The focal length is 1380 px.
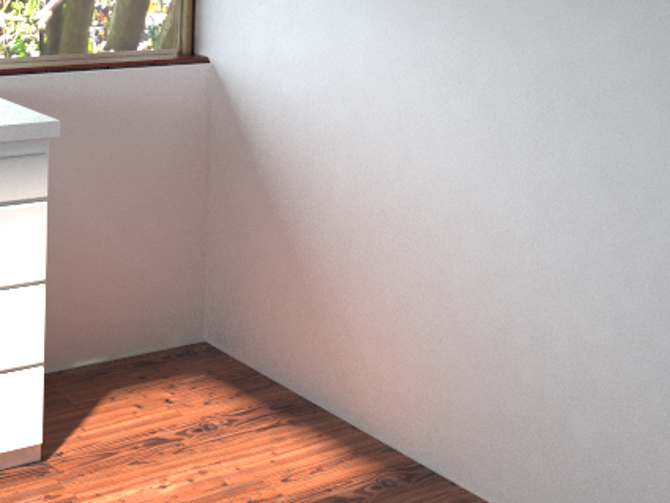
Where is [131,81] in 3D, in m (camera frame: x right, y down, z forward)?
(-0.63, -0.52, 4.22)

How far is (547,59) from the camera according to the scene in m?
3.16

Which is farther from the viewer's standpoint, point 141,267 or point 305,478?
point 141,267

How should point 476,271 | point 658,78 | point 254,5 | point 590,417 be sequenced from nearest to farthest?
1. point 658,78
2. point 590,417
3. point 476,271
4. point 254,5

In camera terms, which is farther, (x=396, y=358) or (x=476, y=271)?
(x=396, y=358)

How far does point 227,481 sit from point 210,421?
38 centimetres

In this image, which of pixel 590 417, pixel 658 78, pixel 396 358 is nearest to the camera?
pixel 658 78

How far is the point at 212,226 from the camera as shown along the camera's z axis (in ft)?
14.8

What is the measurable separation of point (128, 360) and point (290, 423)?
693 millimetres

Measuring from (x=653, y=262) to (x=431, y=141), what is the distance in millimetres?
760

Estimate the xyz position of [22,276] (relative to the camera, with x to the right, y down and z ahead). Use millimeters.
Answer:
(-774, 56, 3521)

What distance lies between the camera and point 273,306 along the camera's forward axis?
426cm

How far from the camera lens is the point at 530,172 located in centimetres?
327

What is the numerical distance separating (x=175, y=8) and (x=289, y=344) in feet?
3.60

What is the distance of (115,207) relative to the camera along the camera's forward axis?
4.30 m

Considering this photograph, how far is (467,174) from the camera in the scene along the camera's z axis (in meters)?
3.45

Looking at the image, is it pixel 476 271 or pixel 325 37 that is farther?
pixel 325 37

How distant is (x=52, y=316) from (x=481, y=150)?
1.55 m

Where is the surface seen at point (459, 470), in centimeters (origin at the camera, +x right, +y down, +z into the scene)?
(31, 54, 364)

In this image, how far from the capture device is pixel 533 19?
3178 millimetres

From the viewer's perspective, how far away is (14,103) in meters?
4.02

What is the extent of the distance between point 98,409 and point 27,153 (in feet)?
2.96

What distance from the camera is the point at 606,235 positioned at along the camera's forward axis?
3098 mm
